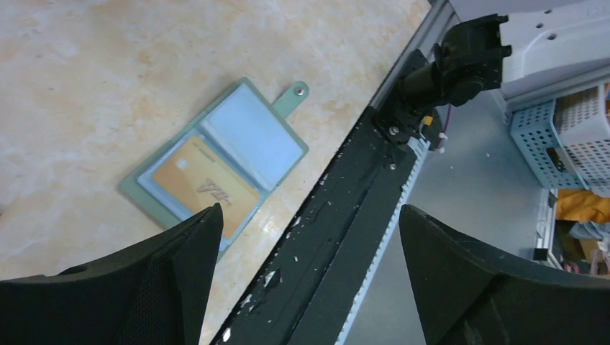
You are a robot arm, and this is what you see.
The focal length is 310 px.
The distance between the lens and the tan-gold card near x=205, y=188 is 10.9 inches.
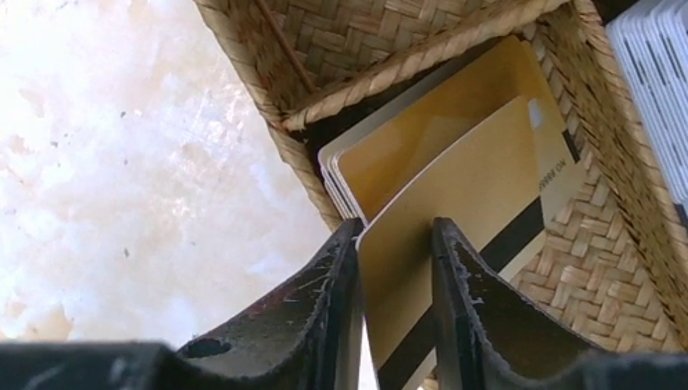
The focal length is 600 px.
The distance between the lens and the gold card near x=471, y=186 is 6.1 inches.
